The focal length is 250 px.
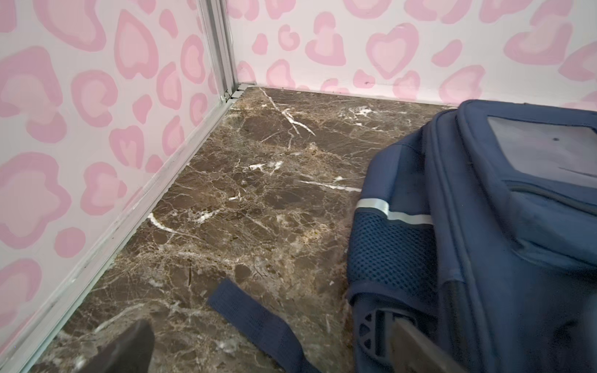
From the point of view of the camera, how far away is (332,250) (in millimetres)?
241

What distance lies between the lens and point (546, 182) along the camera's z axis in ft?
0.56

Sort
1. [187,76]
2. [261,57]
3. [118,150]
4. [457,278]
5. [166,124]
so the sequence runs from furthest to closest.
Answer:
1. [261,57]
2. [187,76]
3. [166,124]
4. [118,150]
5. [457,278]

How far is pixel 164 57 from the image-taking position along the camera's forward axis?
1.145 feet

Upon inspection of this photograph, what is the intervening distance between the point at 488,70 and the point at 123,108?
1.706 ft

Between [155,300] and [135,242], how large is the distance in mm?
70

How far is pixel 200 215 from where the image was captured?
26.5 cm

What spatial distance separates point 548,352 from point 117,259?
0.31 metres

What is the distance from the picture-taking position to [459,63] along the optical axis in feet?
1.34

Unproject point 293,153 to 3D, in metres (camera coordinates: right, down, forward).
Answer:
(-0.009, -0.041, 0.335)

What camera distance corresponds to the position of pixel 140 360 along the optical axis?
0.08 m

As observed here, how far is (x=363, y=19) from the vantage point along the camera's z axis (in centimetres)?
39.5

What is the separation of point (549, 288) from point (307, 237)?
162 mm

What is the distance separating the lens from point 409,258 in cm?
18.9

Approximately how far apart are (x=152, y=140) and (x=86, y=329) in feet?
0.82

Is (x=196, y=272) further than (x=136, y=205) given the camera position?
No

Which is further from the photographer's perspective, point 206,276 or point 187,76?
point 187,76

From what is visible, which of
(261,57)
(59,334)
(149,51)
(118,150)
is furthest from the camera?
(261,57)

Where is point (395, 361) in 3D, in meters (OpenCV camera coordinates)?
(0.036, 0.062, 0.096)

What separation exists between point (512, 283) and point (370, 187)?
0.390 ft

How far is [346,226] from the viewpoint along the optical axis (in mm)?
261

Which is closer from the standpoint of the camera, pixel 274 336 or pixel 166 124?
pixel 274 336

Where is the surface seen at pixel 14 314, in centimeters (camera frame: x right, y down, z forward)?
(-28.5, 12.1, 21.0)
